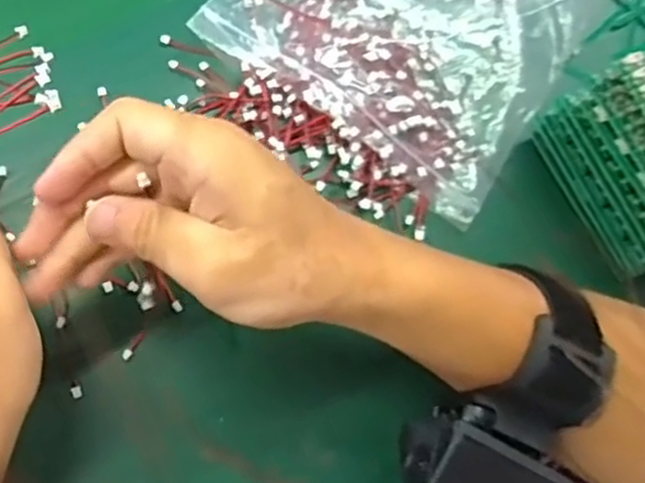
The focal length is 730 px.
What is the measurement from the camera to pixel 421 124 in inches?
15.06

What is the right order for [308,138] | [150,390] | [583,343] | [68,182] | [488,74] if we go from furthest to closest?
[488,74], [308,138], [150,390], [583,343], [68,182]

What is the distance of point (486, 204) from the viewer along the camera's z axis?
39.4 centimetres

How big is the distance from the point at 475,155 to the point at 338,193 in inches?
3.04

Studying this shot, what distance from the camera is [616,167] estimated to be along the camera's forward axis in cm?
37.2

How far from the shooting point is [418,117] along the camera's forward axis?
0.381m

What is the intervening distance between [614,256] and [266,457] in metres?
0.196

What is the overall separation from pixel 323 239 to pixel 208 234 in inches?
1.66

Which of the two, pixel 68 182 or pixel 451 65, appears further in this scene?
pixel 451 65

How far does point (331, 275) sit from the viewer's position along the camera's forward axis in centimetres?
26.9

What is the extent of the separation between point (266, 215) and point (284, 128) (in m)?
0.128

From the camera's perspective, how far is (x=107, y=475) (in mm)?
321

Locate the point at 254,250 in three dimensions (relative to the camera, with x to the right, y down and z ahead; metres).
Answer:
(-0.024, 0.003, 0.255)

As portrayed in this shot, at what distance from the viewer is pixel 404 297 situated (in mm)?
280

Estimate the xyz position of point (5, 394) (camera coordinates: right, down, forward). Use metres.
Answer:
(-0.110, 0.053, 0.245)

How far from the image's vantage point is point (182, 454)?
0.333 metres

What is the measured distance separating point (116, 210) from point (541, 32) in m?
0.275

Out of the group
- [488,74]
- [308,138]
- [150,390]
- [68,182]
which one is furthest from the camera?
[488,74]

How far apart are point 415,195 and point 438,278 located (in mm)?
101

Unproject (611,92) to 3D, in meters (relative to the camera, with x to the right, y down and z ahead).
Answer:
(0.132, -0.071, 0.367)

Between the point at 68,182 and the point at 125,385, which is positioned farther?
the point at 125,385

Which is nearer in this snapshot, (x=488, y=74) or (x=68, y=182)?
(x=68, y=182)

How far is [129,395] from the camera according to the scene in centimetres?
33.2
